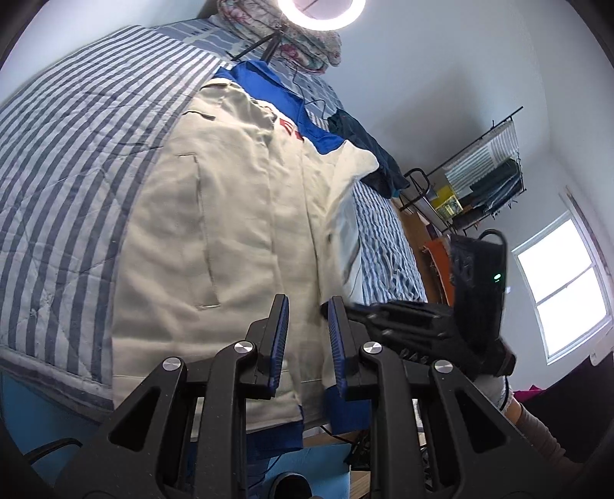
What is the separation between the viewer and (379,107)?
5.521ft

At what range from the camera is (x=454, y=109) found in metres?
1.651

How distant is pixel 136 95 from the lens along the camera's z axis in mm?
236

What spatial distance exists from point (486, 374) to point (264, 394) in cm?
16.6

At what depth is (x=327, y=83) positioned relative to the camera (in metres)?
1.485

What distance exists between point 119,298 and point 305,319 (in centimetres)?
18.6

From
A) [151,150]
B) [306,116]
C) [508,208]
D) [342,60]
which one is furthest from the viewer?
[508,208]

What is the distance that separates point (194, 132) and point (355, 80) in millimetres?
1722

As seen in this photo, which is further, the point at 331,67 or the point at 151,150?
the point at 331,67

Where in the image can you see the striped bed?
[69, 161]

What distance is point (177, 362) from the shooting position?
6.9 centimetres

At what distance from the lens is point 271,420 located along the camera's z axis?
6.39 inches

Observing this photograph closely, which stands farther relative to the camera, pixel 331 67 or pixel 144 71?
pixel 331 67

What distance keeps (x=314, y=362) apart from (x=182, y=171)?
0.803ft

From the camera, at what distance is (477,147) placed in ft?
5.391

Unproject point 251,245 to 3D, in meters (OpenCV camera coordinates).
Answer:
(-0.060, 0.002, 0.250)

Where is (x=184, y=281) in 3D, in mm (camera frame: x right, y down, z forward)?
(-104, 31, 179)

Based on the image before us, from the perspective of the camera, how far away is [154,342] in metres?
0.141

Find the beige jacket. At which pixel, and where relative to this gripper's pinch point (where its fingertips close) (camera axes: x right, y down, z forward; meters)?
(238, 246), offset (-0.070, -0.032, 0.105)
